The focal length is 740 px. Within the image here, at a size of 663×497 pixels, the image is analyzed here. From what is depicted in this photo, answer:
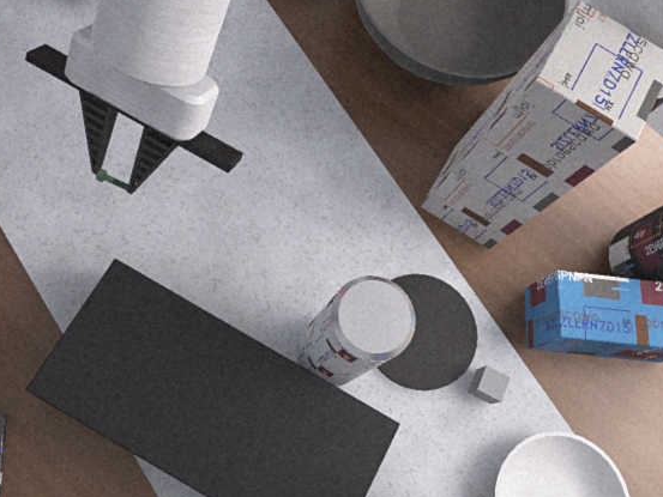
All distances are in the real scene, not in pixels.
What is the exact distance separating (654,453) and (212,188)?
1.345ft

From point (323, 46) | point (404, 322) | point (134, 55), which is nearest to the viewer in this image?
point (134, 55)

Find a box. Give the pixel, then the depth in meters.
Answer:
(613, 317), 0.574 meters

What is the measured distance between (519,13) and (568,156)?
25.9cm

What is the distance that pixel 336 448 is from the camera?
0.509m

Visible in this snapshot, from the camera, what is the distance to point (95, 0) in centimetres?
62.5

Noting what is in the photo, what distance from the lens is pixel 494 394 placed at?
0.571 m

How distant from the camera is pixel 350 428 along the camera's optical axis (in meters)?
0.515

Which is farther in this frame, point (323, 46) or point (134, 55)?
point (323, 46)

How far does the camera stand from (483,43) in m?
0.688

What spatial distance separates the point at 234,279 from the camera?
1.894 ft

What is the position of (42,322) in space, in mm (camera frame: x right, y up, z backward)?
(-214, -55, -540)

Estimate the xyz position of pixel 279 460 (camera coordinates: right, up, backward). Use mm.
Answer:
(-35, -142, -498)

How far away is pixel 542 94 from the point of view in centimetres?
44.3

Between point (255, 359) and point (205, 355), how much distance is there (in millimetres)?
35

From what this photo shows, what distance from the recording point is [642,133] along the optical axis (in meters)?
0.700

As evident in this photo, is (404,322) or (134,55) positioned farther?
(404,322)

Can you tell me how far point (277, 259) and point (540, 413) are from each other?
239 mm
